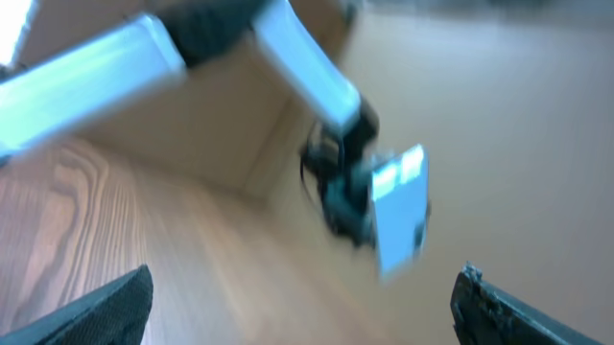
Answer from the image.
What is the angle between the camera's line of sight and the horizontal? About 7 degrees.
